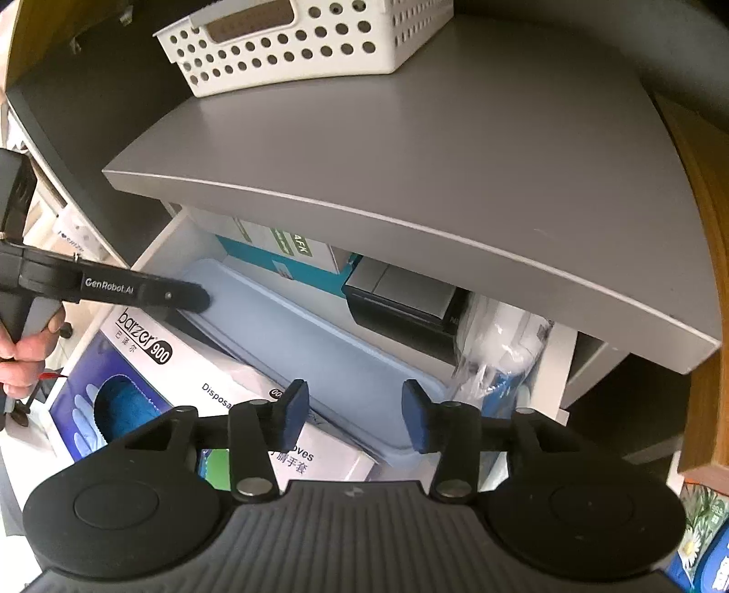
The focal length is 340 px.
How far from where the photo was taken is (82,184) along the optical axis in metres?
0.29

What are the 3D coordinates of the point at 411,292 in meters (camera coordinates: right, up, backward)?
(0.035, 0.008, -0.206)

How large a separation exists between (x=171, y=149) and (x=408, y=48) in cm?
18.7

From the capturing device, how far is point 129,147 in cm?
23.9

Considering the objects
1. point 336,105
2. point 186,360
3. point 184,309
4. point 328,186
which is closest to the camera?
point 328,186

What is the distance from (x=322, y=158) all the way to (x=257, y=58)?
0.15 metres

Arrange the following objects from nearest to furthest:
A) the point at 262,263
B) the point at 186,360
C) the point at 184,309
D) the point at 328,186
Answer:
1. the point at 328,186
2. the point at 186,360
3. the point at 184,309
4. the point at 262,263

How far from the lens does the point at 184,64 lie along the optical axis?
0.715ft

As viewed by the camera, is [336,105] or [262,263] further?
[262,263]

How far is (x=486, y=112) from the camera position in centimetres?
14.6

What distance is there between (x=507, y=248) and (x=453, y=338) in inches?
3.91

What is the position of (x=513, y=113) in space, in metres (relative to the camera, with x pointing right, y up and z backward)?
(0.083, 0.101, -0.142)

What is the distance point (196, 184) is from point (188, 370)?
0.12m

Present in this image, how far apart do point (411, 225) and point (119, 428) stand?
22.6 cm

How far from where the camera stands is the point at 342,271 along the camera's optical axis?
0.758 feet

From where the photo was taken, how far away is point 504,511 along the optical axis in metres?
0.05

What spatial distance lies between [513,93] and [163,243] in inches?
11.89

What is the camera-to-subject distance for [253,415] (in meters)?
0.08

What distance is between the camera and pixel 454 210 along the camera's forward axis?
111mm

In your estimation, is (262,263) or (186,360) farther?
(262,263)

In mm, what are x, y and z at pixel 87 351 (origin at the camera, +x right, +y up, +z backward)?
(-227, -39, -219)

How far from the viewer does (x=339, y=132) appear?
0.15 metres

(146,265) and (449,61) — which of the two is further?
(146,265)
